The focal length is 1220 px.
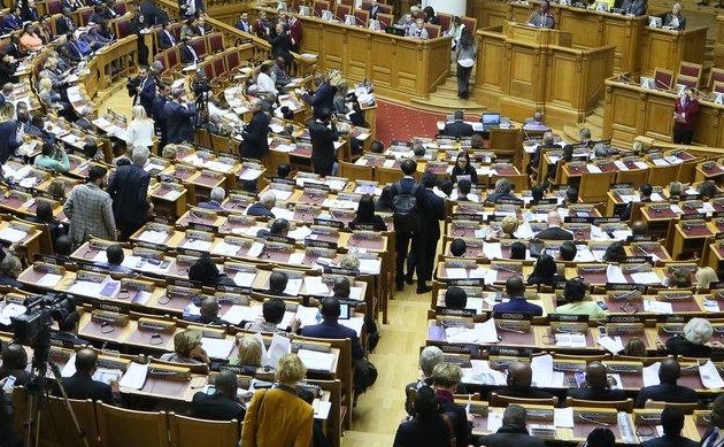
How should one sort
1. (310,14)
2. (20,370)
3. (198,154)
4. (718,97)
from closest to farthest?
(20,370), (198,154), (718,97), (310,14)

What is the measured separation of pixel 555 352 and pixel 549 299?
1.42 metres

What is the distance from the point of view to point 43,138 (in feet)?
48.9

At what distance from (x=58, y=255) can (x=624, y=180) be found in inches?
333

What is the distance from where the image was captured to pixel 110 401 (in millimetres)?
8354

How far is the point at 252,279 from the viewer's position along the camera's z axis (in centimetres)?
1100

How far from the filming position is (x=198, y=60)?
22127mm

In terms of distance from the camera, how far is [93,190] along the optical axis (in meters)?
11.8

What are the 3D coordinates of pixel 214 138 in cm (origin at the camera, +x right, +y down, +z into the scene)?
(-223, -128, 1825)

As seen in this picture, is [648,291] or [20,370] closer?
[20,370]

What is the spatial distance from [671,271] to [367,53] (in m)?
13.2

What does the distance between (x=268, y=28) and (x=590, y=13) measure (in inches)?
259

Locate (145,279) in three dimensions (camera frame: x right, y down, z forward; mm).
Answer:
(-1918, 497, 10718)

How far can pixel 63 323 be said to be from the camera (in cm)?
952

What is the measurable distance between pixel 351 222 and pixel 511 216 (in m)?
1.77

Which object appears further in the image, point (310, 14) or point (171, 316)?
point (310, 14)

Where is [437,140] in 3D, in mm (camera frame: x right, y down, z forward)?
(1126, -1255, 18495)

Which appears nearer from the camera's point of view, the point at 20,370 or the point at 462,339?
the point at 20,370

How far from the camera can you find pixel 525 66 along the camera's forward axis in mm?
22590

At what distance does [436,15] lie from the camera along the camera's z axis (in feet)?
79.6

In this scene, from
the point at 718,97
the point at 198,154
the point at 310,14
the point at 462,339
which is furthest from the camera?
the point at 310,14

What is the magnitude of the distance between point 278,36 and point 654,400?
1657 cm

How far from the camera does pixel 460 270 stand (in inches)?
464
